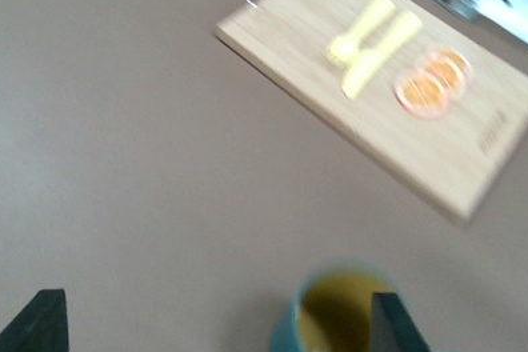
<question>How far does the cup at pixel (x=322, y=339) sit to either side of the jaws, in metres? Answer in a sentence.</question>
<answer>Measured sideways from the fingers, the position of the cup at pixel (x=322, y=339) is 0.066 meters to the right.</answer>
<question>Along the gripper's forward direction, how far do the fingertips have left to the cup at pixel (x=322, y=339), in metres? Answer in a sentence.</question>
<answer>To be level with the cup at pixel (x=322, y=339), the gripper must still advance 0.231 meters.</answer>
